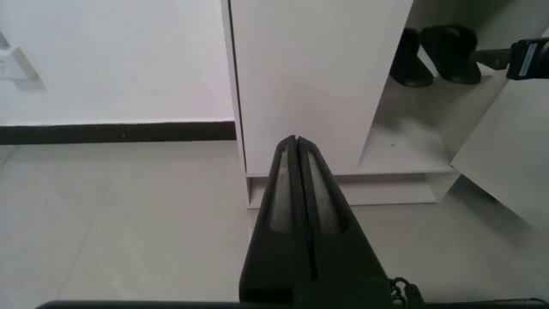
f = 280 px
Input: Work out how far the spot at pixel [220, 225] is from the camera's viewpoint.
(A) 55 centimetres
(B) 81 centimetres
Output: A
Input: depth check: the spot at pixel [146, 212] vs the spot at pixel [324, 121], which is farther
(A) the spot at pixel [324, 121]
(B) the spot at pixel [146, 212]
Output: B
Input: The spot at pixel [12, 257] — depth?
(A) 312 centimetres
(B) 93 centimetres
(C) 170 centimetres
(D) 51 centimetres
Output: D
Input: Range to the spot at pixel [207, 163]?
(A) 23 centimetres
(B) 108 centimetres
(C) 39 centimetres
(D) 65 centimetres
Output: D
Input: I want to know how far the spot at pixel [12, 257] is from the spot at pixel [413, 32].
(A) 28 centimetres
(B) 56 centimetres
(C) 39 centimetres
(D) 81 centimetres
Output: D
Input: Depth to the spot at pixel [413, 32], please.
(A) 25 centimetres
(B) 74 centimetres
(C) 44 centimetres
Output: C
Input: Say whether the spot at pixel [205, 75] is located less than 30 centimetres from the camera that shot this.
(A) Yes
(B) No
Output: B
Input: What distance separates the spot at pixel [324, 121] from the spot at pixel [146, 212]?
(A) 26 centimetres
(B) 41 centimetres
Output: B
